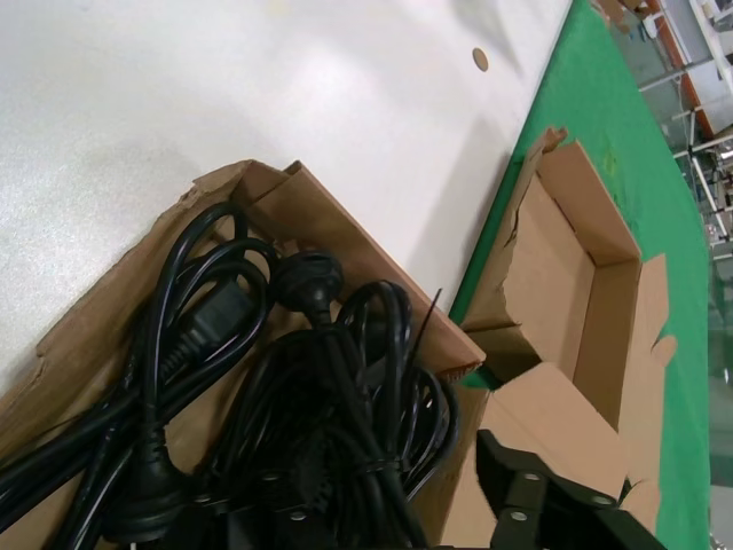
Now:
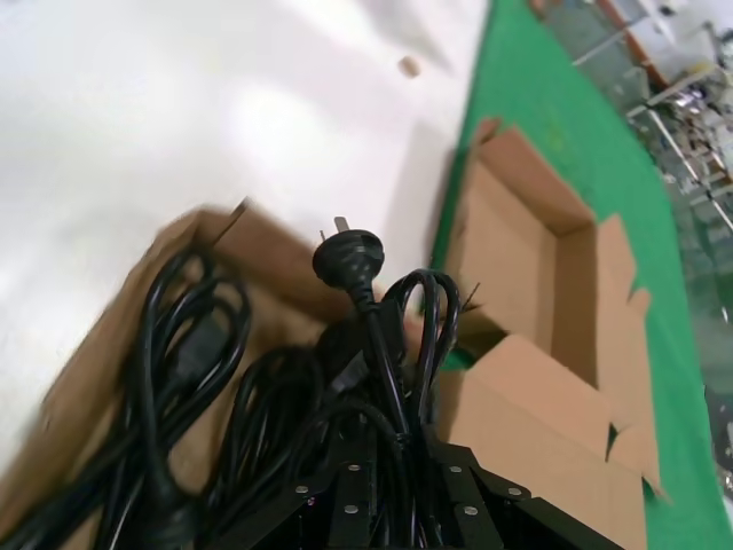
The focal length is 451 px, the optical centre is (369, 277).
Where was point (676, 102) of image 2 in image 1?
[718, 153]
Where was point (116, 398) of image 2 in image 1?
[118, 352]
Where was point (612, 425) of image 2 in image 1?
[627, 478]
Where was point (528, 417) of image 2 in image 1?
[546, 453]
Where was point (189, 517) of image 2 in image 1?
[176, 500]
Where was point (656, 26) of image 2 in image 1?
[719, 72]
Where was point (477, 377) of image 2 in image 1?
[500, 401]
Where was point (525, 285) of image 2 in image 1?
[557, 311]
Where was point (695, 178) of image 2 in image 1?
[724, 233]
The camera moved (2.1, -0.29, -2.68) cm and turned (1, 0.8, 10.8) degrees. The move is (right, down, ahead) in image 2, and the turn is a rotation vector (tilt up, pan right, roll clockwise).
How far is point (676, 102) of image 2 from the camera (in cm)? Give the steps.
In image 1: (718, 153)
Lens distortion: small
Corrected for the turn = (718, 153) rotated by (-1, -0.8, -10.8) degrees = (678, 101)
Parallax in x = 678 − 676 = 2 px, too small to triangulate
Depth by eye ≈ 414.9 cm
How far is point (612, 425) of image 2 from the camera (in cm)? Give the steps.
In image 1: (627, 478)
Lens distortion: small
Corrected for the turn = (627, 478) rotated by (-1, -0.8, -10.8) degrees = (654, 434)
Parallax in x = 654 − 612 = 42 px
Pixels from centre = 654 − 369 = 285 px
Depth = (focal length × move right − pixels from centre × move ahead) / parallax = (451 × 2.1 − 285 × (-2.68)) / 42 = (947.1 − (-763.8)) / 42 = 1710.9 / 42 = 40.7 cm
